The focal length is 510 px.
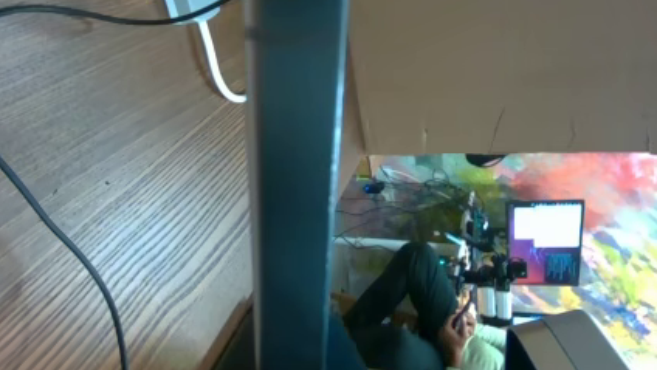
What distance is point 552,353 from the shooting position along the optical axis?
0.146 meters

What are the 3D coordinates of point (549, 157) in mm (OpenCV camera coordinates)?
(992, -129, 2326)

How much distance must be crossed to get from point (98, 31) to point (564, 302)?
2.627 m

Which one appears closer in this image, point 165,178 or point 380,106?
point 165,178

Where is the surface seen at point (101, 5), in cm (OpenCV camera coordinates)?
(-16.8, -13.3, 35.3)

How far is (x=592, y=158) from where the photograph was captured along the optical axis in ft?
7.423

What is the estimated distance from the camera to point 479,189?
8.130 feet

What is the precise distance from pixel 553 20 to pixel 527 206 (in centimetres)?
177.9

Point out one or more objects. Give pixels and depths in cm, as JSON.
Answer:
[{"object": "phone", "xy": [464, 310], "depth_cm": 192.4}]

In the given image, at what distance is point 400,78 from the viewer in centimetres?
84.8

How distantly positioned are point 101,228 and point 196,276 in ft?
0.435

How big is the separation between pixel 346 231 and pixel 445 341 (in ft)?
2.752

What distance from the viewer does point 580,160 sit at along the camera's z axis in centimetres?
228.4

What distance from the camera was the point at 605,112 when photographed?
763 mm

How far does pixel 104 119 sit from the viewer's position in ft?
1.192

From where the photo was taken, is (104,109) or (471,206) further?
(471,206)

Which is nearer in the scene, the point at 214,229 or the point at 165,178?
the point at 165,178

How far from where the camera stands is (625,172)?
223.9 cm
